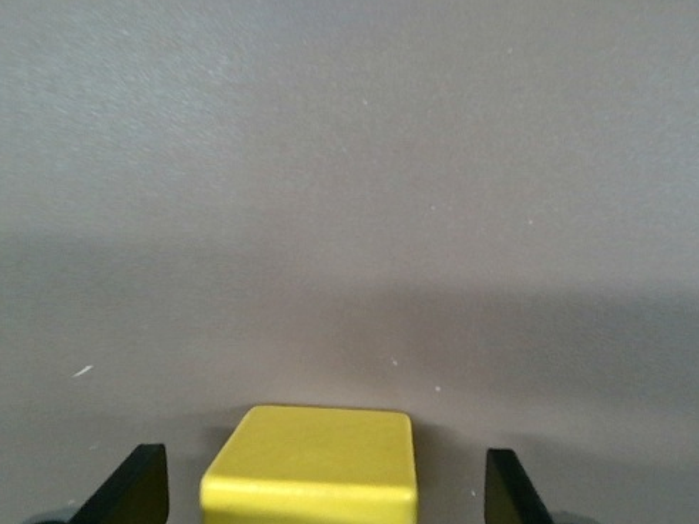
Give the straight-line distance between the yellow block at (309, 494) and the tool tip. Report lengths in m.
0.037 meters.
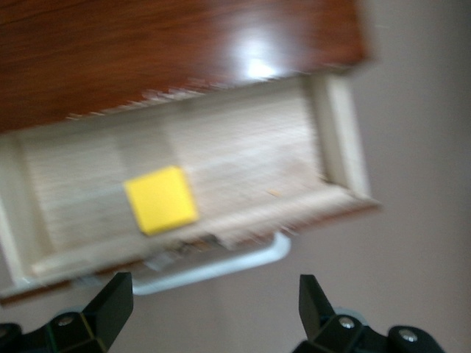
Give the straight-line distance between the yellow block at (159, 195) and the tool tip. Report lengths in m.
0.114 meters.
